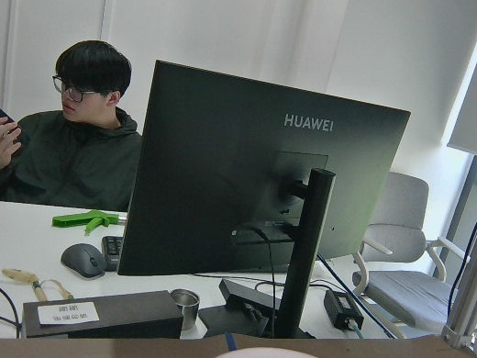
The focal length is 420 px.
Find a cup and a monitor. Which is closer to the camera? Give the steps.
Cup: at (186, 299), depth ≈ 75.7 cm
Monitor: at (229, 140), depth ≈ 61.8 cm
Comparison: 61.8 < 75.7
Answer: monitor
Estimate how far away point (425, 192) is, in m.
2.032
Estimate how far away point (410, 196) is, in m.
2.003
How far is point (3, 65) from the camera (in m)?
2.084
